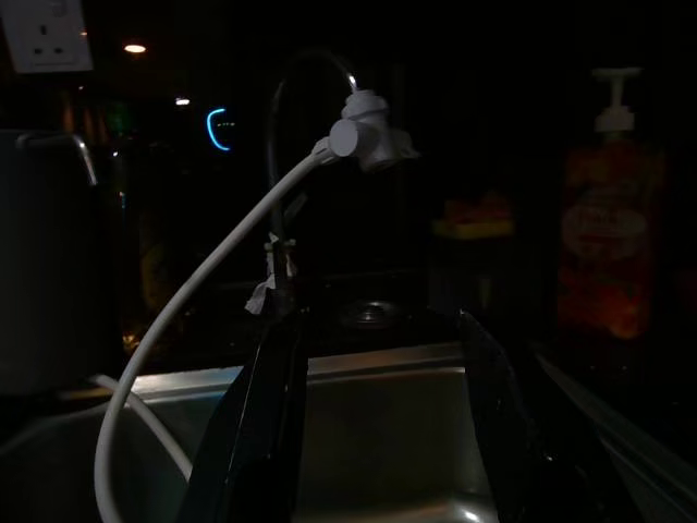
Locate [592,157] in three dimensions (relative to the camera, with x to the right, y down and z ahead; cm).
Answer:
(25.0, -10.1, 45.0)

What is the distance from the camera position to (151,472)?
448 millimetres

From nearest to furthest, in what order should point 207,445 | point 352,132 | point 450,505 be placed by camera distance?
point 207,445
point 352,132
point 450,505

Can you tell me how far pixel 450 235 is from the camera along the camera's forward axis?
51.8 cm

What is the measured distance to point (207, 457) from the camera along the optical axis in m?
0.065

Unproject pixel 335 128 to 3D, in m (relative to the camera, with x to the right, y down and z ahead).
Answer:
(-0.010, -0.098, 0.341)

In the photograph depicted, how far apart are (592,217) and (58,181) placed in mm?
517

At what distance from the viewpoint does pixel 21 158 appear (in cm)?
36.7

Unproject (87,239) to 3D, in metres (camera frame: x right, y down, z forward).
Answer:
(-0.254, -0.016, 0.426)

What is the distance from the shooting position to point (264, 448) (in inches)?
2.58

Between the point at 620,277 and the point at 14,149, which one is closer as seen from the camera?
the point at 14,149

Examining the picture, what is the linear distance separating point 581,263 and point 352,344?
0.263 m

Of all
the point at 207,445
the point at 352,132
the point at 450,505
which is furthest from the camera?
the point at 450,505

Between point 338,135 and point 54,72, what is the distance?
0.362m

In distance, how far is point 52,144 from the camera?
34.7 cm

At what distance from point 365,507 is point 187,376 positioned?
9.42 inches

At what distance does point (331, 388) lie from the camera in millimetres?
466

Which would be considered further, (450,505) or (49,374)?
(450,505)

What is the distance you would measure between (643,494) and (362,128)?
13.22 inches

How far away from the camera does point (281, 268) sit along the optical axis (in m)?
0.472

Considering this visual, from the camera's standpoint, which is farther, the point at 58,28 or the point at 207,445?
the point at 58,28

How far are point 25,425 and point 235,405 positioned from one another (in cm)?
46.7

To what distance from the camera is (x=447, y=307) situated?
21.24 inches
